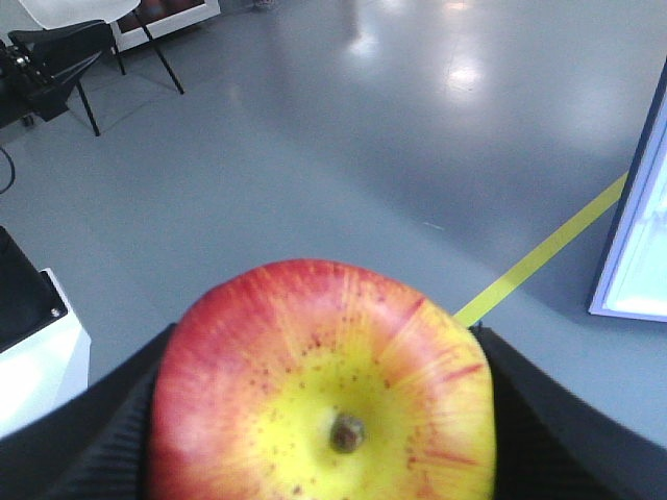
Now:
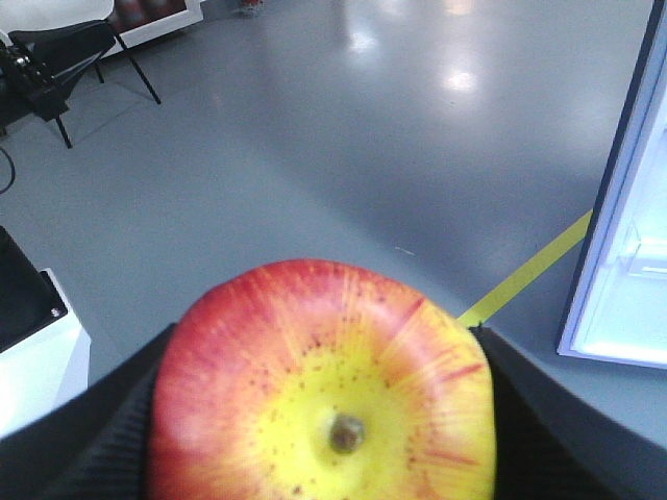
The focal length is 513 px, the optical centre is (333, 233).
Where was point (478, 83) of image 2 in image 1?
[491, 72]
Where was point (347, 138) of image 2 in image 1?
[367, 123]
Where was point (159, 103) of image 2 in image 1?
[183, 93]
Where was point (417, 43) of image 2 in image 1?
[428, 34]
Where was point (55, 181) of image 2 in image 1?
[83, 168]
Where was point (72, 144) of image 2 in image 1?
[100, 132]
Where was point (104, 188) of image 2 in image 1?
[132, 173]
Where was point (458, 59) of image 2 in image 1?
[469, 51]
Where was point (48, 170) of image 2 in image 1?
[74, 158]
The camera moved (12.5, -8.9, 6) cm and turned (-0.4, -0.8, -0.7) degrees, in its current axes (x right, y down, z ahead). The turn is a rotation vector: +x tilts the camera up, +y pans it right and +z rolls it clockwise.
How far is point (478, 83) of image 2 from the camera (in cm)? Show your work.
In image 1: (491, 72)
Lens distortion: small
Corrected for the turn = (491, 72) rotated by (0.4, 0.8, 0.7) degrees = (501, 69)
Parallax in x = 501 - 478 = 23 px
Pixels from centre = 501 - 333 = 168 px
Depth = (focal length · move right - pixels from centre · move ahead) / parallax = (513 · 12.5 - 168 · 6) / 23 = (6412.5 - 1008) / 23 = 5404.5 / 23 = 235.0 cm
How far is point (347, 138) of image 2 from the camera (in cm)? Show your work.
In image 1: (367, 123)
Lens distortion: small
Corrected for the turn = (367, 123) rotated by (0.4, 0.8, 0.7) degrees = (376, 120)
Parallax in x = 376 - 347 = 29 px
Pixels from centre = 376 - 333 = 43 px
Depth = (focal length · move right - pixels from centre · move ahead) / parallax = (513 · 12.5 - 43 · 6) / 29 = (6412.5 - 258) / 29 = 6154.5 / 29 = 212.2 cm
